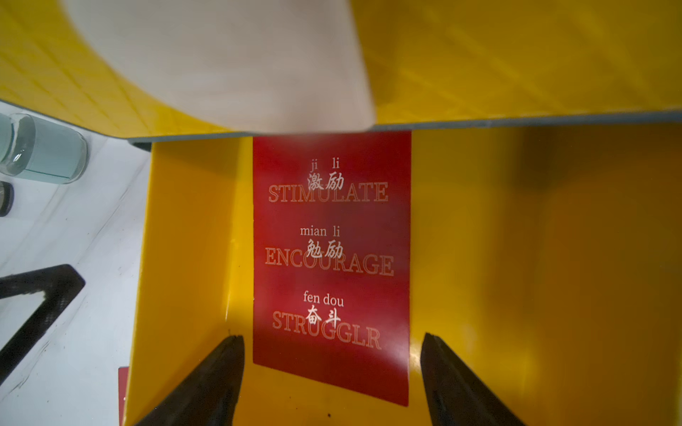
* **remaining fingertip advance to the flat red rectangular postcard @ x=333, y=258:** 5 cm
